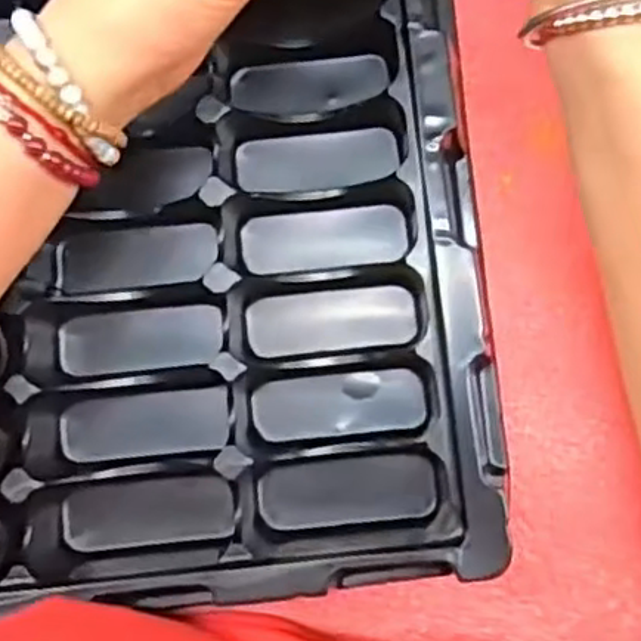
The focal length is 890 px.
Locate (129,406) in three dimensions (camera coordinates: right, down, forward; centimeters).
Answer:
(-7.4, 3.2, 35.9)

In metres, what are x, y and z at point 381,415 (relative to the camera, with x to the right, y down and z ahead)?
(0.023, 0.034, 0.339)

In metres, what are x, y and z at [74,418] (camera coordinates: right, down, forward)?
(-0.092, 0.036, 0.350)

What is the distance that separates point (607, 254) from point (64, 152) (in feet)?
0.59

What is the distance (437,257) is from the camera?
0.985 feet

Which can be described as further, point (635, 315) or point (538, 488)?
point (538, 488)

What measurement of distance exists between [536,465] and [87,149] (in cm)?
19.5

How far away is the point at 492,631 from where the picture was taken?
13.21 inches

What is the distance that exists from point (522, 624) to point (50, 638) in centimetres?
16.5

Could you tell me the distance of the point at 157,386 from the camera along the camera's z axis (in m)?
0.33

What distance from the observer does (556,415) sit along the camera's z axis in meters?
0.34

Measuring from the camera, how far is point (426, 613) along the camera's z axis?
33.7 centimetres

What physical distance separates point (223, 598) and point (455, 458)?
0.09m

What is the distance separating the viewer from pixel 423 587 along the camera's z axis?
34.0 cm

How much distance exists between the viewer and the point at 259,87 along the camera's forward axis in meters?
0.35

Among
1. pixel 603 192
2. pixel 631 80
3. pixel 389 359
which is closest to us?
pixel 631 80

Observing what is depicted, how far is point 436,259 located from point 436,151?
3.8cm

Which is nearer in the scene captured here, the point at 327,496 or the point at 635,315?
the point at 635,315

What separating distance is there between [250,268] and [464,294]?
90mm

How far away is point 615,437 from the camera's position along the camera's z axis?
33.6 cm

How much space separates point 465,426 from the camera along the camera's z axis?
29.9 cm

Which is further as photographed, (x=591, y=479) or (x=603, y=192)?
(x=591, y=479)

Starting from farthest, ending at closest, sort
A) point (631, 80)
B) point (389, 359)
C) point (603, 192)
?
1. point (389, 359)
2. point (603, 192)
3. point (631, 80)
